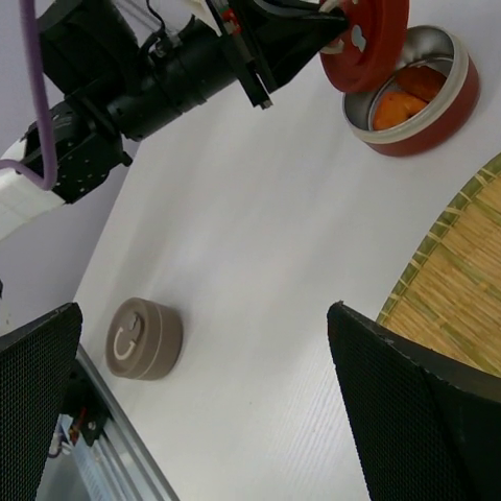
> Do I correct left or right to get aligned with the red lid? Tell me briefly.
right
> How much reach is still needed along the approach axis to get level with the red lid? No need to be exact. Tell me briefly.
26 cm.
